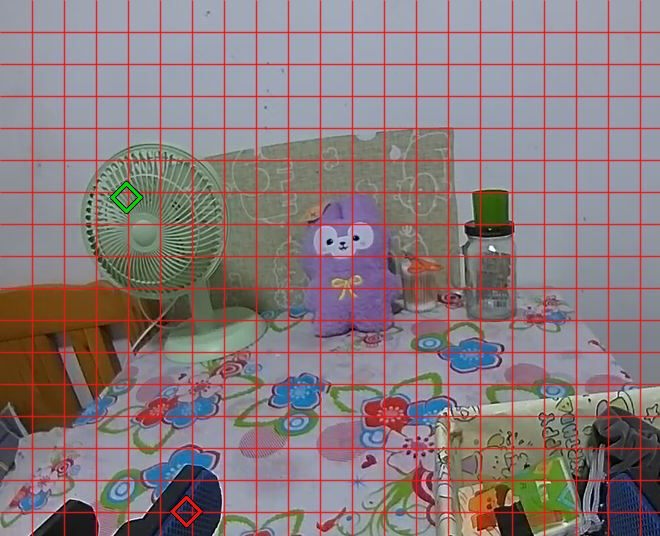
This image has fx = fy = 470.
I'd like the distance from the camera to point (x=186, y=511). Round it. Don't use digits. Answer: nine centimetres
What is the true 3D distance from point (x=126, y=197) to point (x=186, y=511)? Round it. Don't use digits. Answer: fifty-five centimetres
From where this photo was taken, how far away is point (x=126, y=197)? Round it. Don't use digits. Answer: fifty-seven centimetres
